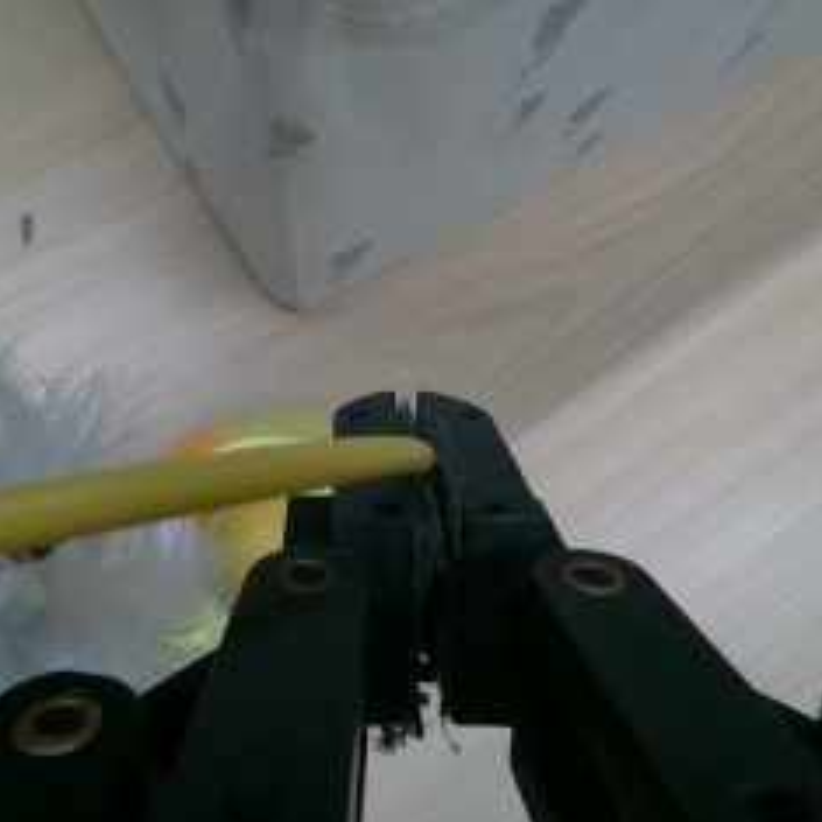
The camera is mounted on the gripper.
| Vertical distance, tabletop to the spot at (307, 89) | 147 millimeters |
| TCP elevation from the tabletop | 195 millimeters |
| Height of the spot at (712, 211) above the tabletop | 0 millimeters |
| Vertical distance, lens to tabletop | 307 millimeters |
